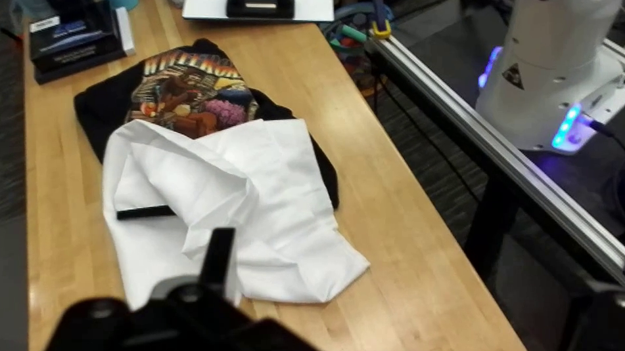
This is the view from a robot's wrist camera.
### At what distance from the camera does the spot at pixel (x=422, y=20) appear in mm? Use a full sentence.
The camera's distance to the spot at pixel (x=422, y=20) comes out to 899mm.

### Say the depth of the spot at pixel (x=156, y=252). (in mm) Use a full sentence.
The estimated depth of the spot at pixel (x=156, y=252) from the camera is 681mm.

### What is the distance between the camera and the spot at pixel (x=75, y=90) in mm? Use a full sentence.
The spot at pixel (x=75, y=90) appears at a camera distance of 933mm.

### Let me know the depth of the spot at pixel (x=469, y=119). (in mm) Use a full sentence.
The estimated depth of the spot at pixel (x=469, y=119) from the camera is 732mm.

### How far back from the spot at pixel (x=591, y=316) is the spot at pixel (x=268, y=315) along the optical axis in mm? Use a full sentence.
Compared with the spot at pixel (x=591, y=316), the spot at pixel (x=268, y=315) is farther from the lens by 510mm.

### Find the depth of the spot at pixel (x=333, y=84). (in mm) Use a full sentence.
The spot at pixel (x=333, y=84) appears at a camera distance of 846mm.

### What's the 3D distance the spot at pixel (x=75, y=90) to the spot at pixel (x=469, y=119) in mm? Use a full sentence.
In the real scene, the spot at pixel (x=75, y=90) and the spot at pixel (x=469, y=119) are separated by 731mm, point to point.

